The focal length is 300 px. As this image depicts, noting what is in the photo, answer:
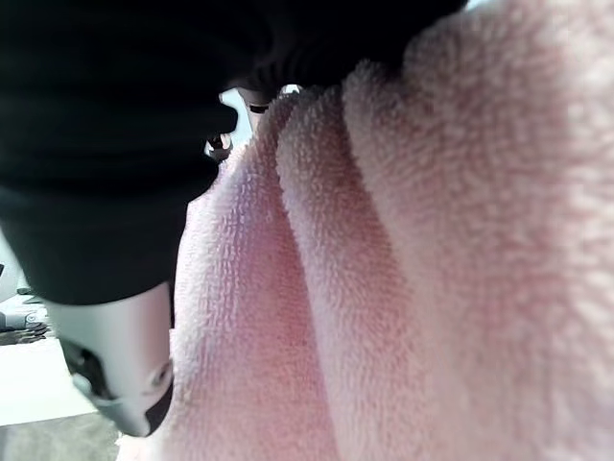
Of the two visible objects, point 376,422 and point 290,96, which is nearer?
point 376,422

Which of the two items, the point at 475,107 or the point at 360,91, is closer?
the point at 475,107

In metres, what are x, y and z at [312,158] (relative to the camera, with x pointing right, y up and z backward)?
(0.006, 0.027, -0.094)

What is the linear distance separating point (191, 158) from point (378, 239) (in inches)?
2.15

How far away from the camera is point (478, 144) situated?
0.063 meters

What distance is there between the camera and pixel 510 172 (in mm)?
61

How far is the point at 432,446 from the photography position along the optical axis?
2.94 inches

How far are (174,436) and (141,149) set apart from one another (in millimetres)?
97

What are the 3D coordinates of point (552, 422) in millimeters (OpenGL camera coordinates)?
(48, -32, -55)

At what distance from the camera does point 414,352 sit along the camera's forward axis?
0.079 meters

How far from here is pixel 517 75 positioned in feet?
0.193

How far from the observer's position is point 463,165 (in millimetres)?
65

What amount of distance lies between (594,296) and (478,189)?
0.027 m

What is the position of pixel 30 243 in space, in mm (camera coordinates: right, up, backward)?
(-58, 0, -67)

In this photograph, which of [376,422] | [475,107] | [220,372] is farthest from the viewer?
[220,372]

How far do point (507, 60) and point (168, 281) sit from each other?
0.094 meters

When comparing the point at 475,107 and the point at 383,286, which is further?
the point at 383,286

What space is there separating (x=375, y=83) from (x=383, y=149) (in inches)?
0.77

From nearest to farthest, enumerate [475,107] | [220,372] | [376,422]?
[475,107]
[376,422]
[220,372]

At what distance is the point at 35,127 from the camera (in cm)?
5.5

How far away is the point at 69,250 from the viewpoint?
0.069 metres

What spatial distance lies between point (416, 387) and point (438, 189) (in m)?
0.050

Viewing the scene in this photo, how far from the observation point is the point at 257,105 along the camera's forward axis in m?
0.118
